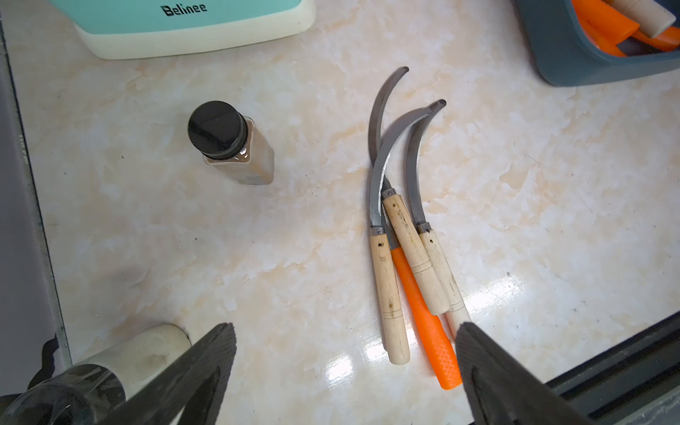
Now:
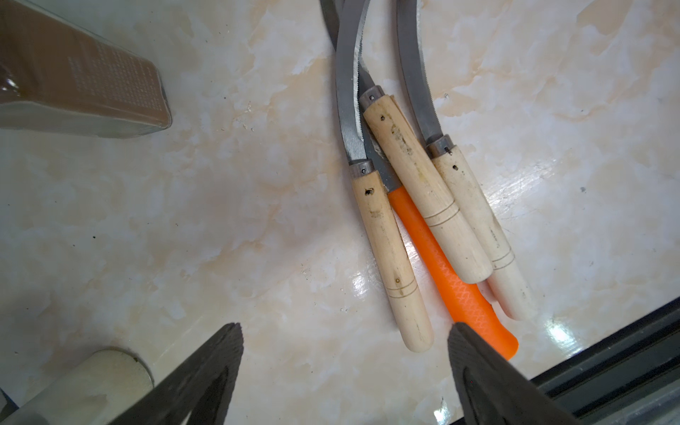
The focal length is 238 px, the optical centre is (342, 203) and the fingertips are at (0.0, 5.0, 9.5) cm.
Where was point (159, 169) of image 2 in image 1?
[254, 206]
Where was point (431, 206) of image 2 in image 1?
[416, 260]
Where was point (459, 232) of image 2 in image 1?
[431, 278]
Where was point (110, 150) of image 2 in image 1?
[229, 188]
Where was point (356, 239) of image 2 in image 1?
[366, 277]
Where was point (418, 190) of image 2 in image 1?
[409, 249]
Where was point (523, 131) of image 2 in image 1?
[472, 230]
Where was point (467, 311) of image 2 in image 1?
[433, 340]
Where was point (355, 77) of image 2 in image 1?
[381, 181]
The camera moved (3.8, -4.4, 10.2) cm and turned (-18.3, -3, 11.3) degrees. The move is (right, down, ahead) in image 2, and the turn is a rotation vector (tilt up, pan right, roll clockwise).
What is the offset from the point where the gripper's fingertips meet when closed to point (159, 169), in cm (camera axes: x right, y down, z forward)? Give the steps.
Same point in image 1: (254, 206)
Lens distortion: small
With the camera's turn undone = (254, 206) rotated by (18.3, 3, -11.3) degrees = (260, 146)
Shift in x = 260 - 159 = 101 px
Pixels from centre = 260 - 342 = -82 px
Depth = (focal length * move right - pixels from centre * move ahead) / shift = (238 * 3.8 - (-82) * 10.2) / 101 = (904.4 - (-836.4)) / 101 = 1740.8 / 101 = 17.2 cm
Right of the camera ≈ -13.3 cm
Down from the camera ≈ -2.3 cm
Offset = (right, down, depth) - fingertips = (-13.3, -2.3, 17.2) - (0.0, 5.0, 9.5) = (-13.3, -7.3, 7.7) cm
Between the fingers? no
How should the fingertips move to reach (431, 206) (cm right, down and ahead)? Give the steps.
Same point in image 1: (416, 260)
Lens distortion: small, but non-square pixels can throw off triangulation
Depth by eye ≈ 14.6 cm
Right of the camera = (x - centre x) * depth / focal length = (431 - 342) * 14.6 / 238 = 5.5 cm
Down from the camera = (y - centre y) * depth / focal length = (206 - 203) * 14.6 / 238 = 0.2 cm
Offset = (right, down, depth) - fingertips = (5.5, 0.2, 14.6) - (0.0, 5.0, 9.5) = (5.5, -4.8, 5.1) cm
Between the fingers? no
